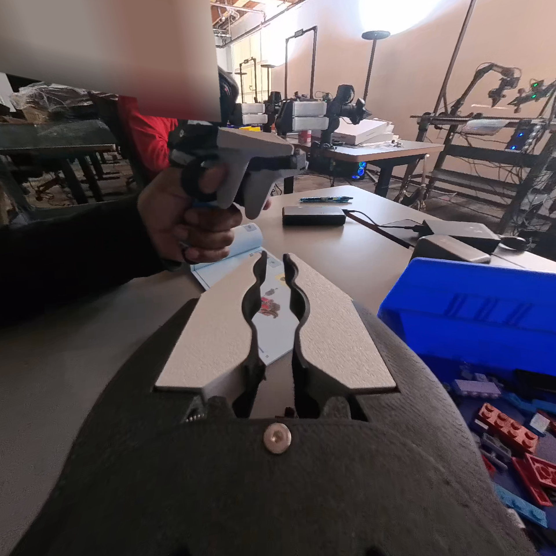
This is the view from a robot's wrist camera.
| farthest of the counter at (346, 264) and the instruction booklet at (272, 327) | counter |
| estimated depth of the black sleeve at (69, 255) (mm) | 249 |
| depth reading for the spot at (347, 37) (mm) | 4008 |
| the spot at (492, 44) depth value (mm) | 2590 |
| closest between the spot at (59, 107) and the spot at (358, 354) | spot at (358, 354) |
